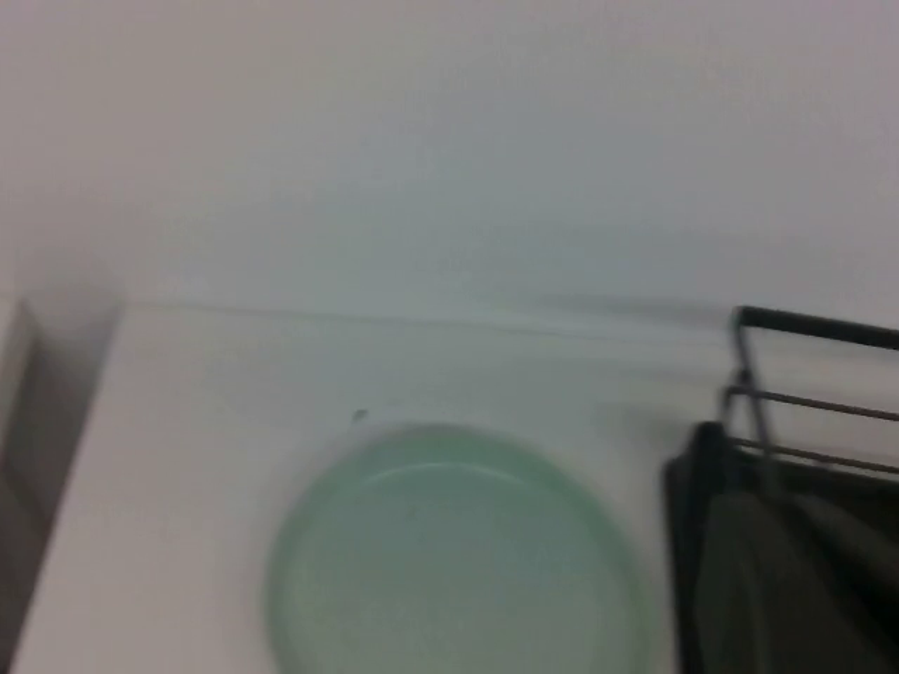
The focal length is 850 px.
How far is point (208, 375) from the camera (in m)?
0.520
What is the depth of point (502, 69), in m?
0.440
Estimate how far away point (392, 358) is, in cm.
54.6
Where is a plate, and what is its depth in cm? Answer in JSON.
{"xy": [450, 563], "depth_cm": 45.2}
